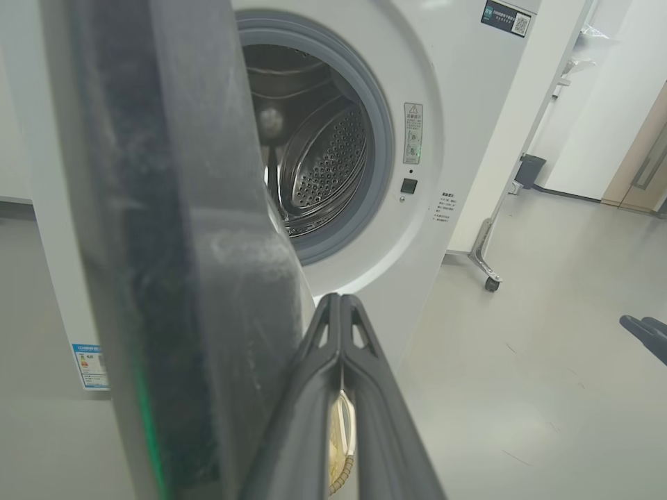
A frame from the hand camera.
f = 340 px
1. Tell which is farther away: the point at (12, 184) or the point at (512, 298).
point at (512, 298)
2. Tell which is farther away: the point at (649, 198) or the point at (445, 221).
point at (649, 198)
3. Tell which is farther away: the point at (76, 424) or the point at (663, 129).
point at (663, 129)
4. So is the point at (547, 55) further from the camera than 60 cm, would you say? Yes or no?
yes
5. What's the 3D distance the point at (512, 298) to the point at (547, 55)? Give it in cm.
79.7
6. Distance from the point at (649, 198) to the point at (76, 424)? Give it in cm.
511.1
7. The point at (445, 221) from the point at (663, 129), distance? Give it in cm.
441.7
